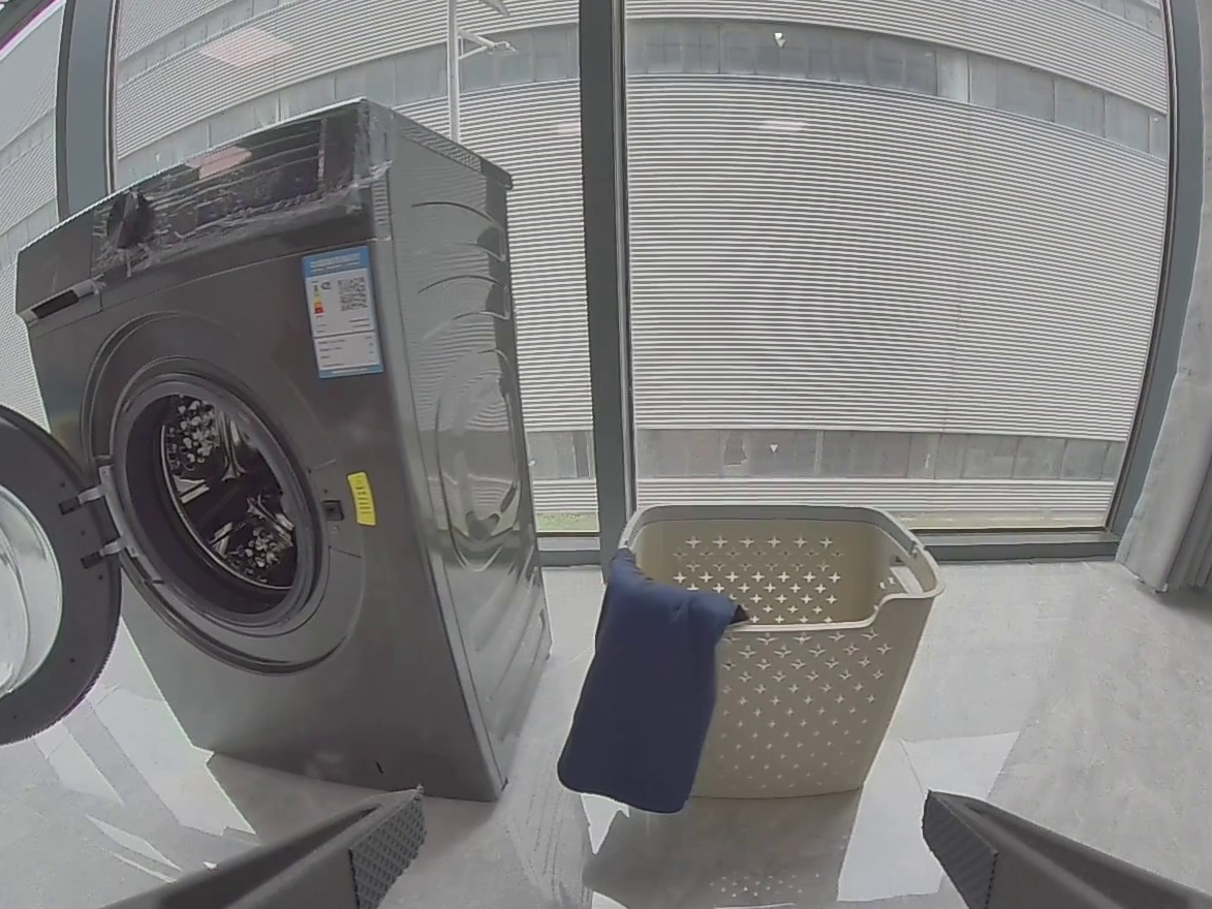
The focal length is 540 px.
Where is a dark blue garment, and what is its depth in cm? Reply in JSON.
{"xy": [641, 724], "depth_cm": 57.6}
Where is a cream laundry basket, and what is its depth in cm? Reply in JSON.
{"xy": [834, 587], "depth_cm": 81.2}
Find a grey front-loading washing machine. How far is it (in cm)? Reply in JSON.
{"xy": [276, 333], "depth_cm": 41.1}
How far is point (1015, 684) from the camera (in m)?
0.880
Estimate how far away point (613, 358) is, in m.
1.046
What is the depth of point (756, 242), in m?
1.074
